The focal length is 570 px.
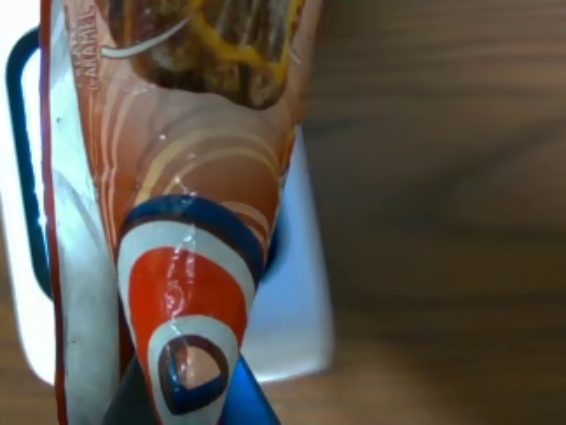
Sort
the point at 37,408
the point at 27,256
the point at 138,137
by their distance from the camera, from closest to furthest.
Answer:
the point at 138,137
the point at 27,256
the point at 37,408

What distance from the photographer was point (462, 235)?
0.754ft

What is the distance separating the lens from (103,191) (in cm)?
6.9

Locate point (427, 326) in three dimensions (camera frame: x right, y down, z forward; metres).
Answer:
(0.050, 0.040, 0.219)

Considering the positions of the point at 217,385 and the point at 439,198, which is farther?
the point at 439,198

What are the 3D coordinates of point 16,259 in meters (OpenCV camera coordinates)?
(-0.076, 0.014, 0.152)

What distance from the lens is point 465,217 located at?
0.23 metres

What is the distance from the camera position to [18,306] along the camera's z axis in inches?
6.09

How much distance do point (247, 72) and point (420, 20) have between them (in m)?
0.21

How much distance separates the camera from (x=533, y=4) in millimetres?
261

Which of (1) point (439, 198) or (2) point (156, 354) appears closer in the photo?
(2) point (156, 354)

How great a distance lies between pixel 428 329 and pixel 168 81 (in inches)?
6.96

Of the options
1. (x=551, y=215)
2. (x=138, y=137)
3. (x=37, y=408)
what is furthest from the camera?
(x=551, y=215)

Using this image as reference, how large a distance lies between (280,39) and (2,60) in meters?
0.12

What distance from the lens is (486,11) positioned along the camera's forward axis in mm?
260

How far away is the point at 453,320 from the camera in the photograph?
0.22m

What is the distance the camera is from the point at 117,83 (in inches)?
2.57

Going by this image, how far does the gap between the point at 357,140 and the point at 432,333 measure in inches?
3.12

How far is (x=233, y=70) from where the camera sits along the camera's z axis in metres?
0.07

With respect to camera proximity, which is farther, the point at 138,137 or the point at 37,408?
the point at 37,408

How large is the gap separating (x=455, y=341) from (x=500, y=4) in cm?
14.7

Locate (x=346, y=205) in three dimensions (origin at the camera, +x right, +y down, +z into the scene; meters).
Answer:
(0.024, -0.003, 0.233)
